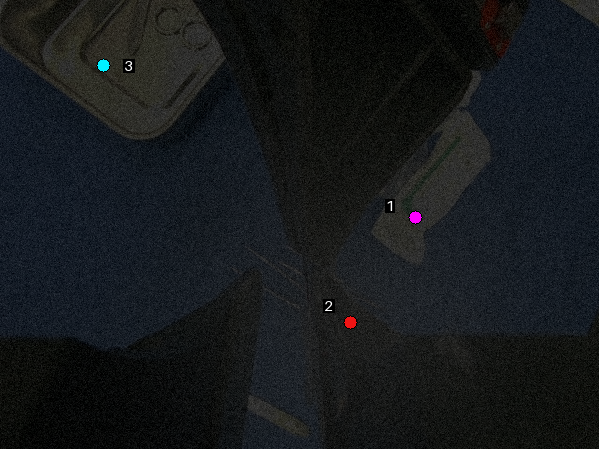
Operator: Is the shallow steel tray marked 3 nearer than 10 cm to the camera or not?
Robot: no
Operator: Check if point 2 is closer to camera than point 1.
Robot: yes
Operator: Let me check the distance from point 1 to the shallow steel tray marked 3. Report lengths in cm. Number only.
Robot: 29.8
